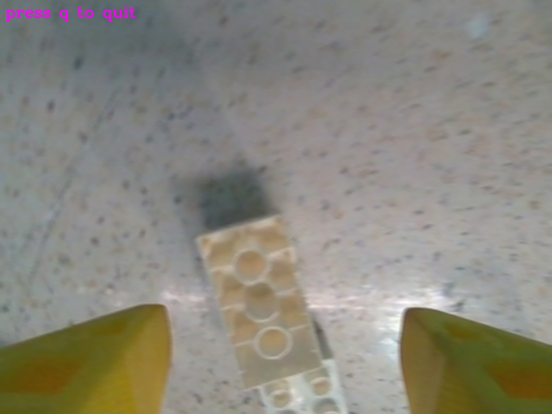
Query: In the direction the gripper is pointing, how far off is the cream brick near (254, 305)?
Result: Around 5.7 cm
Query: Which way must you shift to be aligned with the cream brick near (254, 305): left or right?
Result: Left
